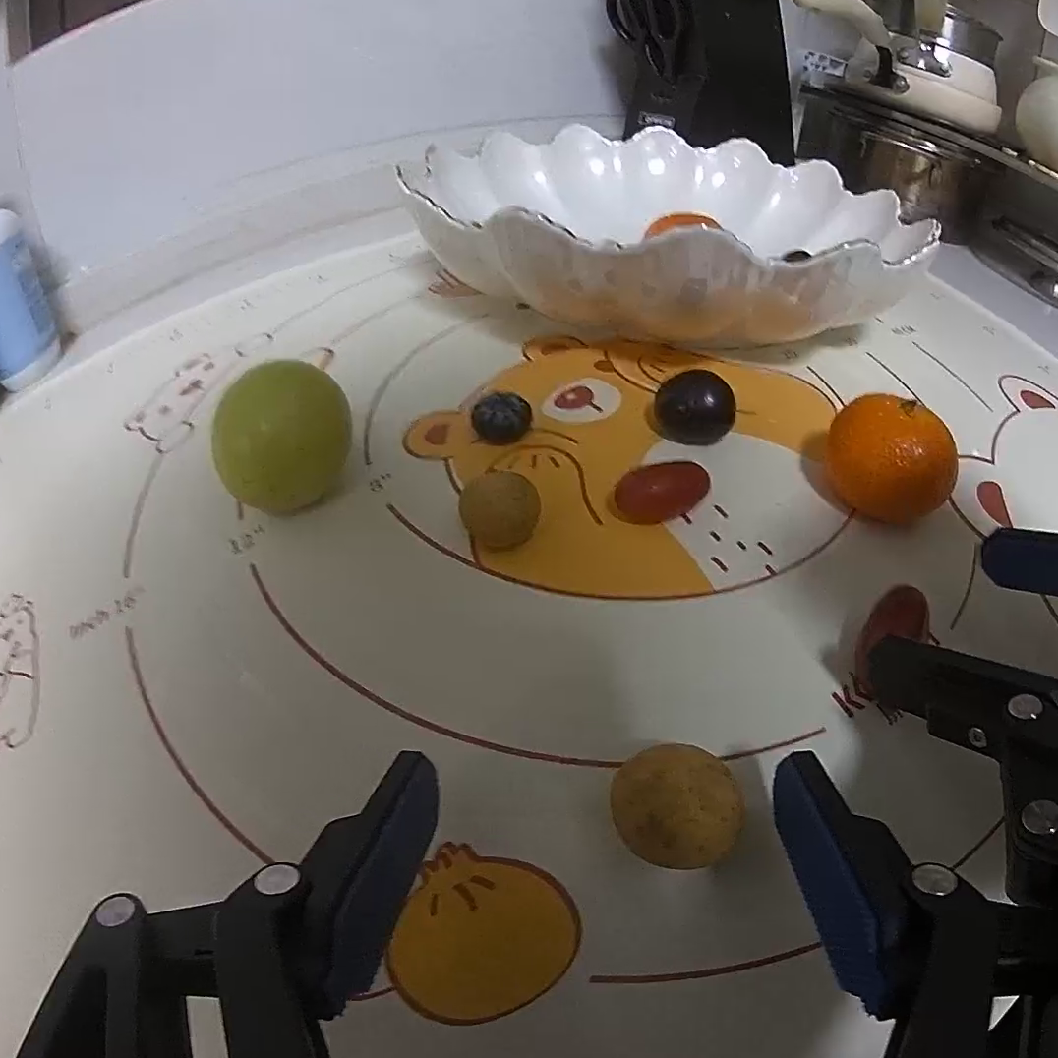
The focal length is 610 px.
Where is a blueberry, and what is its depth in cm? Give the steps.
Pixel: (501, 417)
Edges: (470, 418), (532, 418)
Span in pixels = 532 - 470 = 62 px
Real span ≈ 2.1 cm
Distance = focal length · real span / span in pixels = 610 · 2.1 / 62 = 20.7 cm
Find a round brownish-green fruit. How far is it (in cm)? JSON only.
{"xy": [282, 422], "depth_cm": 15.3}
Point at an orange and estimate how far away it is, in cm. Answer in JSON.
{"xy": [889, 448], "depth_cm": 17.1}
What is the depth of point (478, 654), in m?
0.154
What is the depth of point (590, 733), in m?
0.143
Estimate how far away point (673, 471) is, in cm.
18.0
